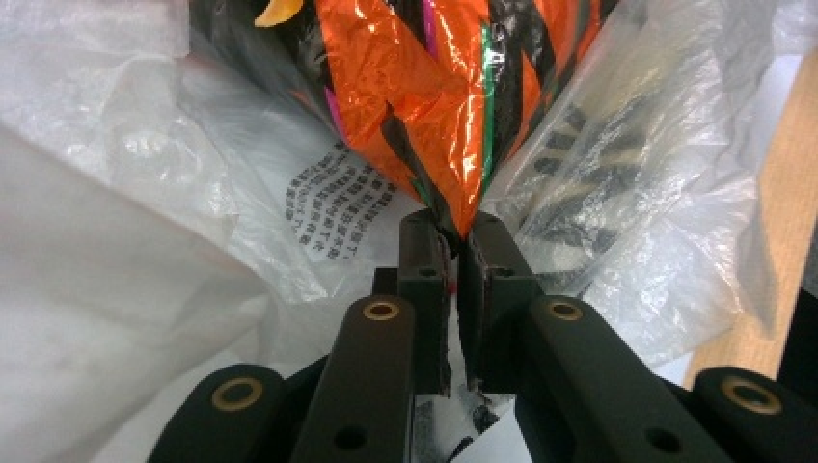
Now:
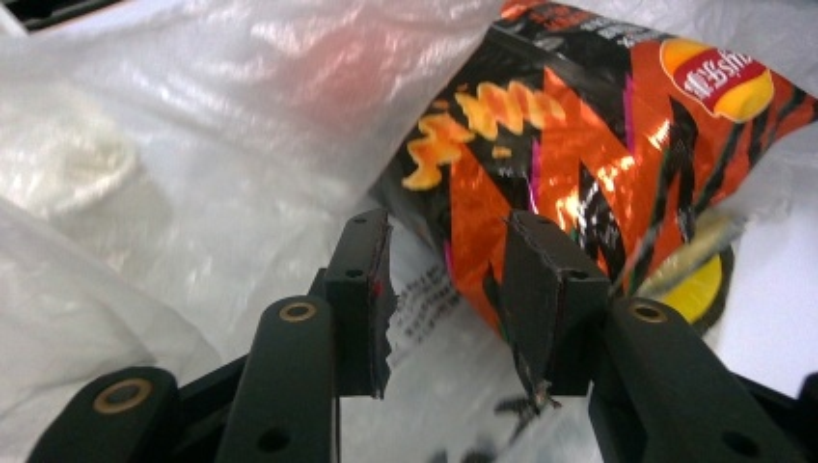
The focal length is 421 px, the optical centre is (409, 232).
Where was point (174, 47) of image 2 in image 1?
out of view
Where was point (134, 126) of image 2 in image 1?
out of view
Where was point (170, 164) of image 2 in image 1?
out of view
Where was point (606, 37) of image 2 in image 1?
out of view
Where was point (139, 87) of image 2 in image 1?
out of view
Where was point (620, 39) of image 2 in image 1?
out of view
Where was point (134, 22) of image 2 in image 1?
out of view
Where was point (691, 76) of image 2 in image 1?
out of view
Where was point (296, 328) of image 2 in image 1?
on the gripper
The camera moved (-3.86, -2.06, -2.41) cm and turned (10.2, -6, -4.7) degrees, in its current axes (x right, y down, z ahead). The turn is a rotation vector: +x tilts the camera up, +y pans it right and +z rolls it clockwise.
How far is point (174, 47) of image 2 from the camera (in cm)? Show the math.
Match in image 1: out of view, so can't triangulate
Depth by eye: about 30.6 cm
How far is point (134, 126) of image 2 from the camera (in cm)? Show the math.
Match in image 1: out of view, so can't triangulate
Depth by eye: about 25.0 cm
